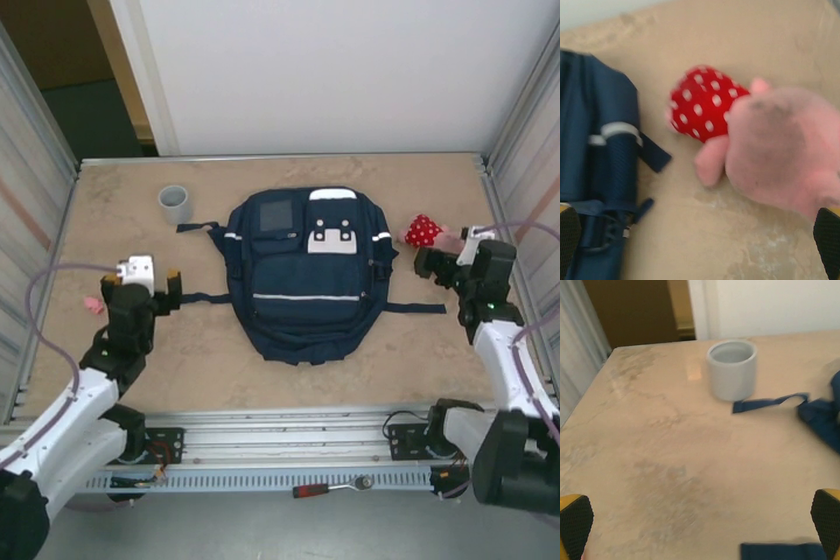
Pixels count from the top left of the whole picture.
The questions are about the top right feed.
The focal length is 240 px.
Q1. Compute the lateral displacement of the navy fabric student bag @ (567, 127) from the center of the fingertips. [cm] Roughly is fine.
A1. left: 13 centimetres

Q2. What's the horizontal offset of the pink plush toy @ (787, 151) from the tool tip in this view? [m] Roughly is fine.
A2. right: 0.06 metres

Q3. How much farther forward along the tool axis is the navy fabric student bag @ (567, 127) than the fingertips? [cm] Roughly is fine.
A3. about 15 centimetres

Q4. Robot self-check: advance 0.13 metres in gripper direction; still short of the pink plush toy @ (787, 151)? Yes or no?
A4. no

